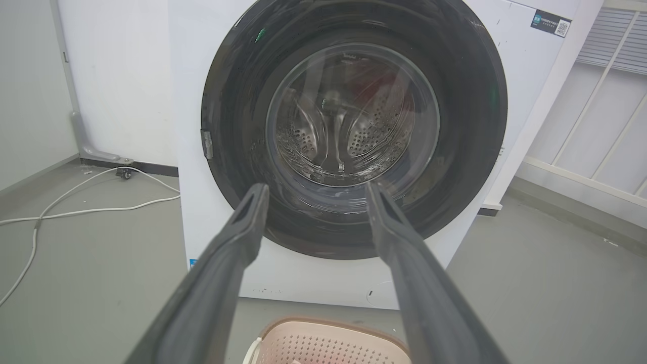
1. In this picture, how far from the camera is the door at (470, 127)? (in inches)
around 15.7 inches
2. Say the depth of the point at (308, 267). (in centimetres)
around 57.8 centimetres
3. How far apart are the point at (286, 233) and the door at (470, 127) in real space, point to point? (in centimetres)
around 37.7 centimetres
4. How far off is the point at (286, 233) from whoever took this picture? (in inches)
around 19.4 inches
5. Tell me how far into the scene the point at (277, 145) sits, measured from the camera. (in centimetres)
around 46.6 centimetres
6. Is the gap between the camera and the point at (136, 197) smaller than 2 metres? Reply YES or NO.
YES
